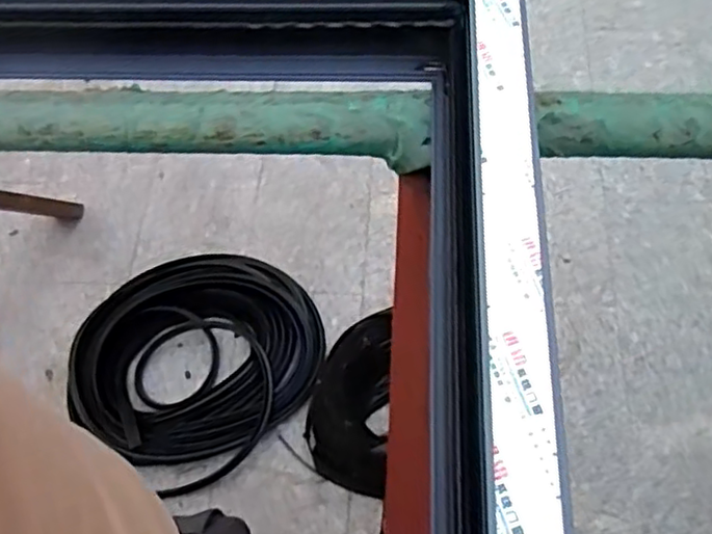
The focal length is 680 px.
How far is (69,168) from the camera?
6.190ft

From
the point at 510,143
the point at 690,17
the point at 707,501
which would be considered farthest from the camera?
the point at 690,17

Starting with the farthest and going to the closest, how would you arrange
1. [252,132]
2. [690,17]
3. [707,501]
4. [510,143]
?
1. [690,17]
2. [707,501]
3. [252,132]
4. [510,143]

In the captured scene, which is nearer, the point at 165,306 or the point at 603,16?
the point at 165,306

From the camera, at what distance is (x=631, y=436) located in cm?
151.6

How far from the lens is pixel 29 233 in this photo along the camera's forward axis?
6.055ft

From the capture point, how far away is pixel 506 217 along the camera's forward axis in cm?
40.3

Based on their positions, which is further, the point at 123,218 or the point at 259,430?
the point at 123,218

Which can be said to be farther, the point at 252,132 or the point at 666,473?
the point at 666,473

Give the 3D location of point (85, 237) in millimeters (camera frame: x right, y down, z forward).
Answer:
(-717, -79, 1790)

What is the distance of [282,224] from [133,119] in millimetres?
1236

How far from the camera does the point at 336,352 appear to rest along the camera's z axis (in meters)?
1.53

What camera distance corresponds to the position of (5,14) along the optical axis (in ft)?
1.75

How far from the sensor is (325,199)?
1825 millimetres

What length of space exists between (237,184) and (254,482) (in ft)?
2.61

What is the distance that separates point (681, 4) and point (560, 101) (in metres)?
1.90

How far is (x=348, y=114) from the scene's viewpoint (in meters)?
0.55

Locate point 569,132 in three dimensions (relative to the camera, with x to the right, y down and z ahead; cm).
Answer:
(16.7, -10.6, 54.4)

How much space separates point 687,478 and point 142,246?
138.6 centimetres

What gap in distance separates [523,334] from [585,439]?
4.138ft

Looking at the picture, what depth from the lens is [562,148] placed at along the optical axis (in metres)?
0.55

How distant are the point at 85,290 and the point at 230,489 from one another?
647mm

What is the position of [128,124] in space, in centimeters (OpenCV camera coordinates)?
(-18.7, -11.8, 55.6)
